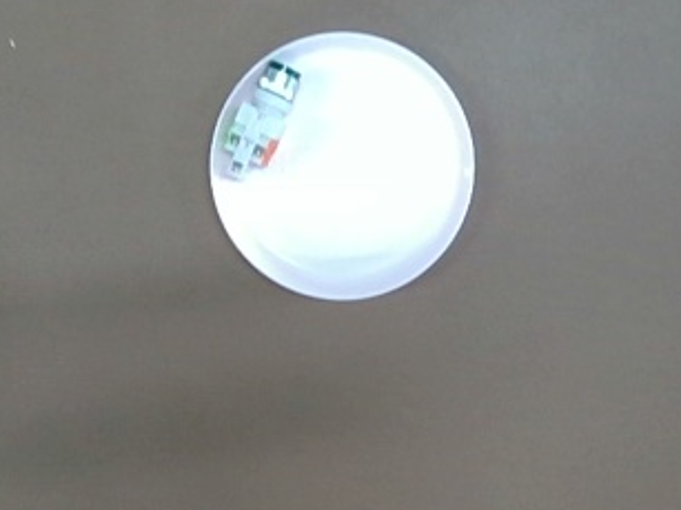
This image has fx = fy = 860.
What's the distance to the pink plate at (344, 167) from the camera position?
Close to 61.6 cm.
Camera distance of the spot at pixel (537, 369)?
The spot at pixel (537, 369) sits about 63.0 cm away.
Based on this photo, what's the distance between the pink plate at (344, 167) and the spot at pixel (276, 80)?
They're about 7.8 cm apart.
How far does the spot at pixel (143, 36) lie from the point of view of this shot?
The depth is 61.6 cm.
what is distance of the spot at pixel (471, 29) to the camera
Around 60.5 cm.
